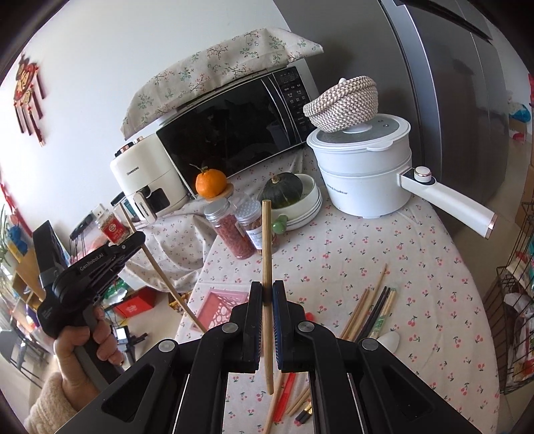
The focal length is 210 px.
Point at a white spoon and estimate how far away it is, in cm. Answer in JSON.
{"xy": [390, 340], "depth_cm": 22.8}
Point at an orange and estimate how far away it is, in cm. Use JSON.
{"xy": [211, 183], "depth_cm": 47.9}
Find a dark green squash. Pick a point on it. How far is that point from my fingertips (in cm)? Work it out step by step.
Where the fingertips would meet: pixel (270, 291), depth ≈ 12.9 cm
Dark green squash: pixel (282, 190), depth ≈ 46.0 cm
Ahead = object depth - fingertip depth = 46.0 - 12.9 = 33.1 cm
Right of the fingertips ≈ 3.1 cm
Down from the fingertips ≈ -13.7 cm
Total distance = sqrt(ahead^2 + right^2 + down^2) = sqrt(33.1^2 + 3.1^2 + (-13.7)^2) = 36.0 cm
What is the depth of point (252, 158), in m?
0.584
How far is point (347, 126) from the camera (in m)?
0.337
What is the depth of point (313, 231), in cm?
46.2
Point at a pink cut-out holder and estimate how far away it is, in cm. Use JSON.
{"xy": [221, 308], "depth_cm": 32.5}
